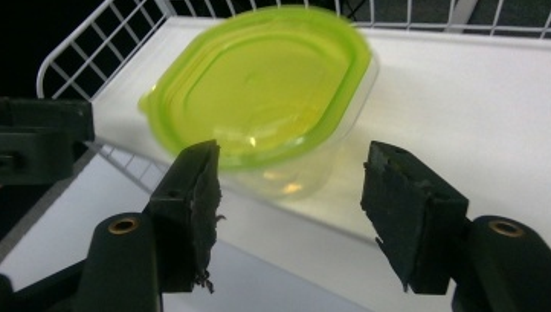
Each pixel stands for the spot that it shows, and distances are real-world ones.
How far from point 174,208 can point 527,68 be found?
0.247 metres

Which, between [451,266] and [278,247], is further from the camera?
[278,247]

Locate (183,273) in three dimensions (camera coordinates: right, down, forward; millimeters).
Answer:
(-21, 27, 75)

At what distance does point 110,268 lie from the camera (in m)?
0.057

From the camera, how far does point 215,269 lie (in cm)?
38.2

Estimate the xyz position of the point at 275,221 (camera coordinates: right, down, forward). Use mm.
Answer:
(-1, 74, 382)

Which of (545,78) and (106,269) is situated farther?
(545,78)

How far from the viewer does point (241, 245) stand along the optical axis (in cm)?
37.7

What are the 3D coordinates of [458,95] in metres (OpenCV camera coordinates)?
(0.119, -0.039, 0.222)

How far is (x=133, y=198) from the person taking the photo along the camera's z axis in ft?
1.562

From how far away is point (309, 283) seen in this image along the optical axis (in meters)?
0.347

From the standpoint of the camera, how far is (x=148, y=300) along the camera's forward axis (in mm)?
52

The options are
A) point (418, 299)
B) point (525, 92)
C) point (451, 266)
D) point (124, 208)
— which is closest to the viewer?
point (451, 266)

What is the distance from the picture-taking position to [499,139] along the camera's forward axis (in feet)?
0.641

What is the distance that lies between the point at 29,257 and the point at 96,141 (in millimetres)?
328

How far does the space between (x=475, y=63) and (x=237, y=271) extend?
0.301m

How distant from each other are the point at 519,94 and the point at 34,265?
0.588 meters

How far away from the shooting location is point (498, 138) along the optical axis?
0.644ft

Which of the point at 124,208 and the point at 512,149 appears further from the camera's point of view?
the point at 124,208

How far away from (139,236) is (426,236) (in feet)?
0.195

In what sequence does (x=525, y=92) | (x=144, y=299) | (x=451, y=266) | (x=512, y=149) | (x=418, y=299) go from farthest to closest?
(x=418, y=299), (x=525, y=92), (x=512, y=149), (x=451, y=266), (x=144, y=299)

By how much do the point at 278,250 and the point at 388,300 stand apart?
4.63 inches

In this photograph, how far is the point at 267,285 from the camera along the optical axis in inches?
14.08
